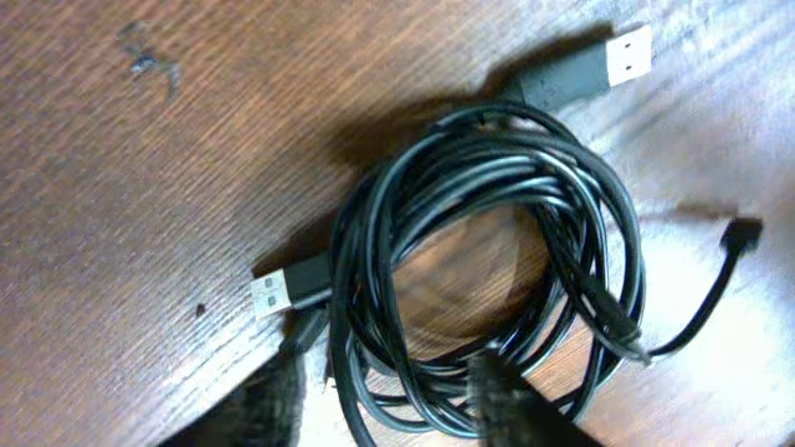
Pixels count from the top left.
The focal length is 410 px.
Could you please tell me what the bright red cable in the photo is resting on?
The cable is actually black, not red, and it is resting on a brown wooden-looking surface.
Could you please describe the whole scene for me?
A bundle of black cables is coiled into a loop on a brown, wood-grained surface, with connectors sticking out on different sides. Bright light reflects off the right side of the surface, and the blurry dark tips of a gripper are visible at the bottom edge.
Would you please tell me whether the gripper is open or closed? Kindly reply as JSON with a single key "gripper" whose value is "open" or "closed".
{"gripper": "open"}
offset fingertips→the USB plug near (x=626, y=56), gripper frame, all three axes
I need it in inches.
right: 2.6; up: 2.6; forward: 2.1
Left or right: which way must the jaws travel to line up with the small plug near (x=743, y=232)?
right
